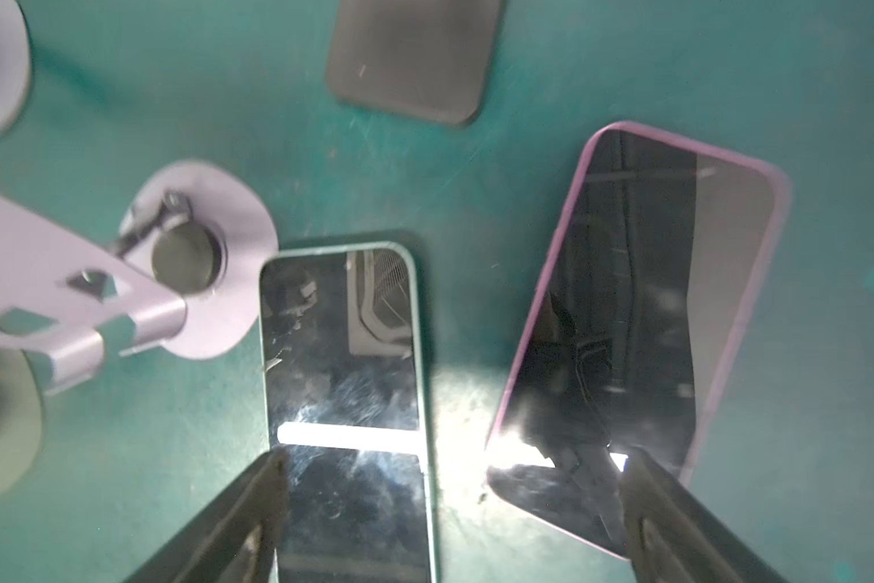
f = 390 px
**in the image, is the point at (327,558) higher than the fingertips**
No.

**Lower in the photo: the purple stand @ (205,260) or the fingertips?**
The fingertips.

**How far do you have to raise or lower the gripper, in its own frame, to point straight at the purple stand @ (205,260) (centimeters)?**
0.6 centimeters up.

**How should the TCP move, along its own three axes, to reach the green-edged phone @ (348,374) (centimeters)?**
4.4 centimeters to the left, then 3.4 centimeters down, then 6.8 centimeters forward.

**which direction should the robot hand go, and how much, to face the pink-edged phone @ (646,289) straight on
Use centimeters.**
7.5 centimeters to the right, then 1.0 centimeters up.

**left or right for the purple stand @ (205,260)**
Left.

